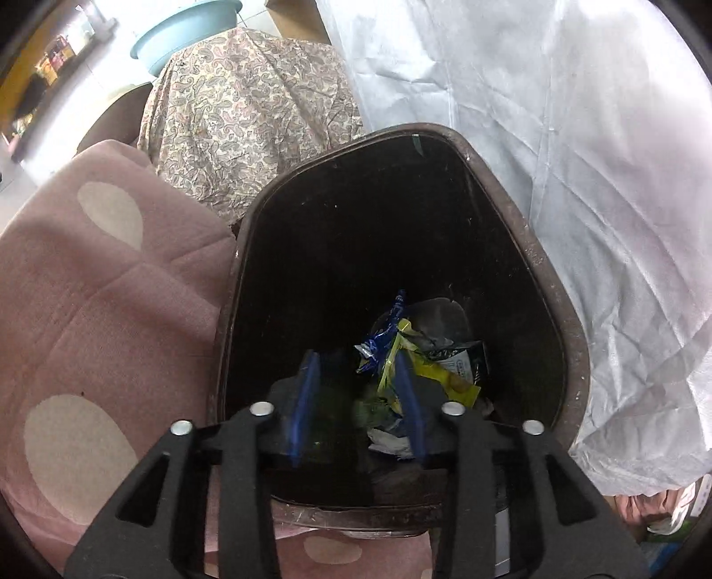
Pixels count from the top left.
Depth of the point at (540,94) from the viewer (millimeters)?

I'd say 107 millimetres.

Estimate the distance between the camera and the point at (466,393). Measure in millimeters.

That's 261 millimetres.

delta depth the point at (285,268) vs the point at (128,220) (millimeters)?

It's 125 millimetres deeper.

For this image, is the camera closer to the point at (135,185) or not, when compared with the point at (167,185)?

yes

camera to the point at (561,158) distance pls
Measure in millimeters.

119 millimetres.

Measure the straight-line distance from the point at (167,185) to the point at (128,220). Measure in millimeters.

Around 69 millimetres, point to point.

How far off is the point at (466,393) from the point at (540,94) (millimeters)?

approx 278 millimetres

